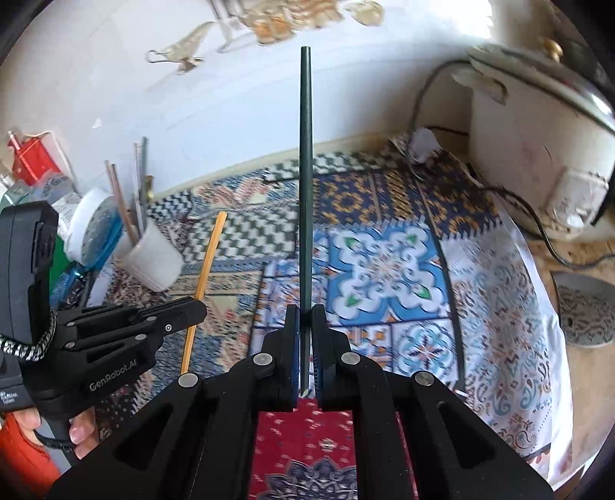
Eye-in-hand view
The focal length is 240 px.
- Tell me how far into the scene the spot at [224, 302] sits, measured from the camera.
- 289 mm
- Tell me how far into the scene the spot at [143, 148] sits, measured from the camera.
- 254 mm
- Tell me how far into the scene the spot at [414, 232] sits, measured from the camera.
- 270 mm
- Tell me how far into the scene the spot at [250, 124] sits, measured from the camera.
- 356 mm
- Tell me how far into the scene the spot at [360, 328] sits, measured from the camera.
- 221 mm
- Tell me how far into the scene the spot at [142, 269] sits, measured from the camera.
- 289 mm
